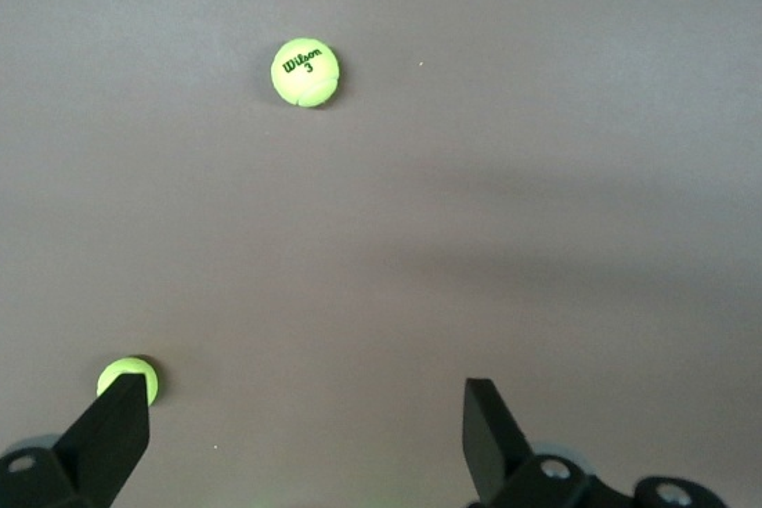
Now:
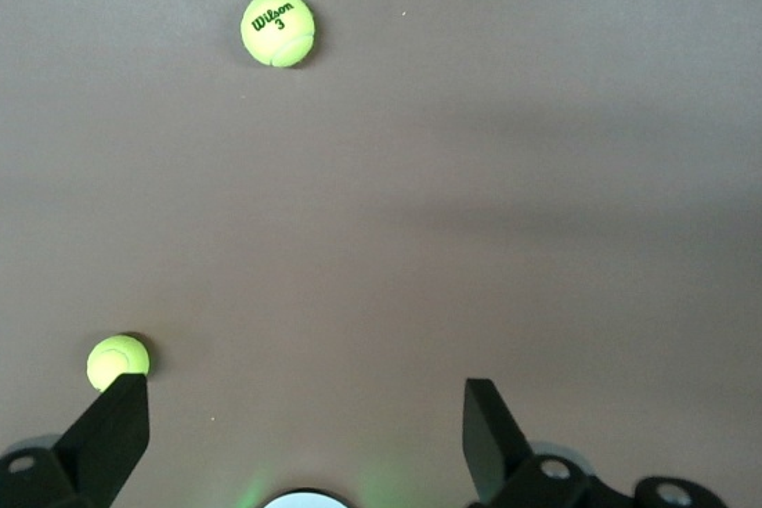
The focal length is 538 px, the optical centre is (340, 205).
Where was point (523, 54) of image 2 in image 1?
[529, 106]
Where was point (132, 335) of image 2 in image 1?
[142, 358]
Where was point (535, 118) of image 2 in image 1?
[540, 165]
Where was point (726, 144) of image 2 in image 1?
[717, 197]
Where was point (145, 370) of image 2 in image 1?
[152, 389]
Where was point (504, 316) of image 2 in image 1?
[505, 354]
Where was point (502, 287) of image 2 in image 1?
[505, 325]
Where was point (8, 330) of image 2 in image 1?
[21, 347]
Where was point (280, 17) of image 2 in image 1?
[309, 61]
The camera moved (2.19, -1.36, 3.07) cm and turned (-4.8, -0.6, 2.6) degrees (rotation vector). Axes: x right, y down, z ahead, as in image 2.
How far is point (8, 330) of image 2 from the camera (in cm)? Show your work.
In image 1: (21, 347)
Lens distortion: small
With the camera's turn undone = (21, 347) rotated by (4.8, 0.6, -2.6) degrees = (40, 313)
Disparity in x = 40 - 8 = 32 px
Pixels from centre = 40 - 340 = -300 px
Depth = (focal length × move right - pixels from centre × move ahead) / disparity = (538 × 2.19 - (-300) × 3.07) / 32 = (1178.22 - (-921)) / 32 = 2099.22 / 32 = 65.6 cm
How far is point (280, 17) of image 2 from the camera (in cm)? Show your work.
In image 1: (309, 61)
Lens distortion: small
With the camera's turn undone = (309, 61) rotated by (4.8, 0.6, -2.6) degrees = (306, 13)
Disparity in x = 306 - 280 = 26 px
Pixels from centre = 306 - 340 = -34 px
Depth = (focal length × move right - pixels from centre × move ahead) / disparity = (538 × 2.19 - (-34) × 3.07) / 26 = (1178.22 - (-104.38)) / 26 = 1282.6 / 26 = 49.3 cm
